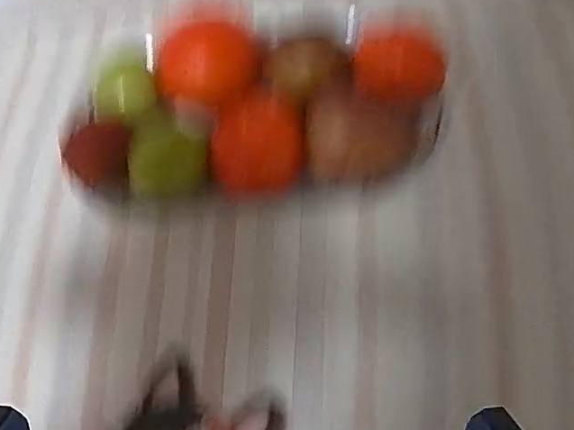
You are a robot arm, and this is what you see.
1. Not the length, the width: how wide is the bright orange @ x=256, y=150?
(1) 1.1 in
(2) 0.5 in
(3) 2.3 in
(3)
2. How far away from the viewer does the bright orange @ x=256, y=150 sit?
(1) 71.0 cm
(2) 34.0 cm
(2)
